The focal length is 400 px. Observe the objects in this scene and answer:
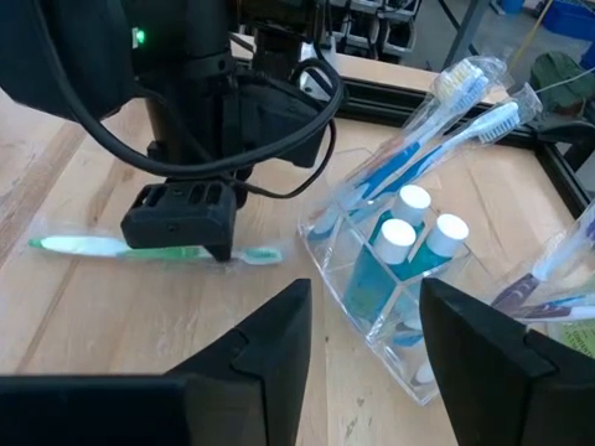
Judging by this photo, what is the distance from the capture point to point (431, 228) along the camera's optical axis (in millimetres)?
263

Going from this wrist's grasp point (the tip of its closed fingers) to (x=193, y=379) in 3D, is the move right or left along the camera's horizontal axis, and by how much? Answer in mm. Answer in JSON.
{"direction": "left", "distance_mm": 28}

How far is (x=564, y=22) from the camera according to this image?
297.0 centimetres

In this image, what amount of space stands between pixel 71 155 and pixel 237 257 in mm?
190

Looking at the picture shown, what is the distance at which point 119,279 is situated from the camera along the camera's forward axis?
0.997ft

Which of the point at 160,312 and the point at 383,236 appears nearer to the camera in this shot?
the point at 383,236

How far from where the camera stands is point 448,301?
0.086 meters

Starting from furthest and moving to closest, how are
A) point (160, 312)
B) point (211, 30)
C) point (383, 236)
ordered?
point (160, 312), point (383, 236), point (211, 30)

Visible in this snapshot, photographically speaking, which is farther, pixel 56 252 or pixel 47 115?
pixel 47 115

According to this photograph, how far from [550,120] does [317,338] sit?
0.460 metres

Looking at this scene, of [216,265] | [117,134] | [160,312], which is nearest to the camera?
[160,312]

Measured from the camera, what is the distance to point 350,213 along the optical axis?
1.056 ft

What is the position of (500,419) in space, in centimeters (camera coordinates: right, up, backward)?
(3.4, -3.3, -6.4)

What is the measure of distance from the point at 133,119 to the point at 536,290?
406 millimetres

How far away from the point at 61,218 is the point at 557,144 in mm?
606

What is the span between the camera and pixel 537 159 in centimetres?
51.6

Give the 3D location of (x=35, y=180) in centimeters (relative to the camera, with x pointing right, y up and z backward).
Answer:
(-22.3, 3.7, -35.7)

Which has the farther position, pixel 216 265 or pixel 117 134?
pixel 117 134

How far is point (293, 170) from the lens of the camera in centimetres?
41.9

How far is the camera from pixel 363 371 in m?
0.282

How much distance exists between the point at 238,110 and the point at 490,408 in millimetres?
207

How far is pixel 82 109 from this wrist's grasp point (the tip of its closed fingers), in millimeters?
129

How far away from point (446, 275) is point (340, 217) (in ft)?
0.317

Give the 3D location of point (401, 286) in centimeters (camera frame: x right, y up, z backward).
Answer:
(6.5, -4.0, -24.5)

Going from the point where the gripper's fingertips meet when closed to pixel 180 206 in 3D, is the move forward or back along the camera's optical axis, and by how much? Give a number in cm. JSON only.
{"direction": "forward", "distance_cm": 10.9}

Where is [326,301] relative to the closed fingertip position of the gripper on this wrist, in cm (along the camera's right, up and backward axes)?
(0.5, -4.3, -20.9)

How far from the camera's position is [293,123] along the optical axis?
25.0 centimetres
